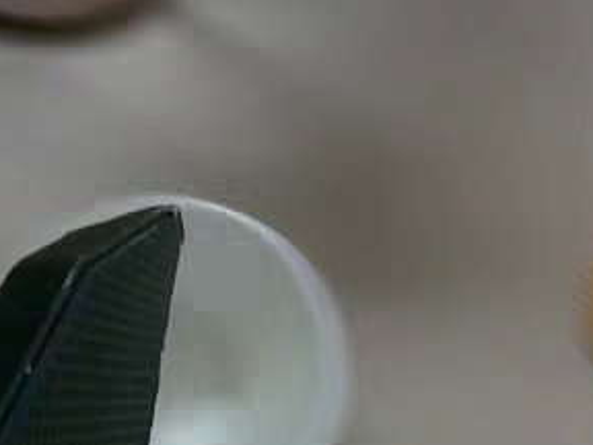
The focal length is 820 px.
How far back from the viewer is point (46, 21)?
0.882ft

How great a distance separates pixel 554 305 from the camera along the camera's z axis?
305 mm

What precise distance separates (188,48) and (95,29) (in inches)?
1.24

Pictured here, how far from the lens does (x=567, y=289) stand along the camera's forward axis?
1.011 feet

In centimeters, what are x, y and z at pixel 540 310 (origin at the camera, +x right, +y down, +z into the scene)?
(9.2, 3.3, 30.4)

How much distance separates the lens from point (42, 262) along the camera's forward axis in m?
0.080

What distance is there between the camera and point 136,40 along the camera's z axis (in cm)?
28.3

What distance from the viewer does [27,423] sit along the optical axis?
0.215 feet

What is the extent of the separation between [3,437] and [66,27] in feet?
0.769

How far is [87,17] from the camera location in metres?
0.274

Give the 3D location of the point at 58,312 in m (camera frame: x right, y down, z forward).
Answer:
(-0.020, 0.008, 0.073)

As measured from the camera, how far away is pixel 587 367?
30.3cm

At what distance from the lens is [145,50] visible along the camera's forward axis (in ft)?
0.927

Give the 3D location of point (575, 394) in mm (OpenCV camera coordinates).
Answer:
(104, 64, 299)
